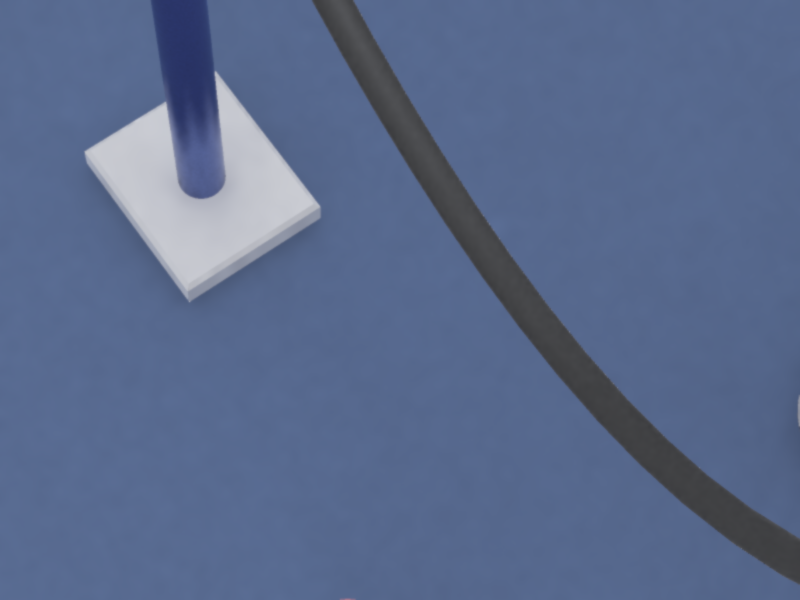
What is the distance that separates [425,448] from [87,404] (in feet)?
0.453

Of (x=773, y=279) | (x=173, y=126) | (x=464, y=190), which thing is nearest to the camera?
(x=464, y=190)

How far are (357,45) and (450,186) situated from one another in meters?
0.049

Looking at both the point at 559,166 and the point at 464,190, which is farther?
the point at 559,166

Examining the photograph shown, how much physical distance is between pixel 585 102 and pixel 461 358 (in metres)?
0.130

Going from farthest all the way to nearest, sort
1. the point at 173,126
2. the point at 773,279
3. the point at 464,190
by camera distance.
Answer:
1. the point at 773,279
2. the point at 173,126
3. the point at 464,190

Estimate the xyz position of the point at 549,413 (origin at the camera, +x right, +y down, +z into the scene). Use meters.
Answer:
(0.061, 0.046, 0.944)

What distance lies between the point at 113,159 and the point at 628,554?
267 mm

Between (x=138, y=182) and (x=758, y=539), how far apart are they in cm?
42.3

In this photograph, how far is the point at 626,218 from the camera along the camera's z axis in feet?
3.208

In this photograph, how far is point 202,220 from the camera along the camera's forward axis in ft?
3.138

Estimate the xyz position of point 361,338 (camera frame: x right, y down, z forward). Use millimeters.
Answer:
(-16, 16, 954)

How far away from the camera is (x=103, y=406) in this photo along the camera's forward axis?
94.0cm

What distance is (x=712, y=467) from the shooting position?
937mm

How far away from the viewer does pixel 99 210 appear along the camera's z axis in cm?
97.3

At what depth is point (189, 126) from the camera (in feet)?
2.948

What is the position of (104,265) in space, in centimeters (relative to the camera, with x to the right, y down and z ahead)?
(-12.3, -1.4, 96.4)

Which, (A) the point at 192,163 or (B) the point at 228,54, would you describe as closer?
(A) the point at 192,163

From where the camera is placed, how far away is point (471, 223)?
67.7 cm

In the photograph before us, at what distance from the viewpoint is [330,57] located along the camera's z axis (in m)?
1.004

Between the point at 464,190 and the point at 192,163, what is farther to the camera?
the point at 192,163

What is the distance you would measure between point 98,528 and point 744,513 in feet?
1.215

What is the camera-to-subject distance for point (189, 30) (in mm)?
830
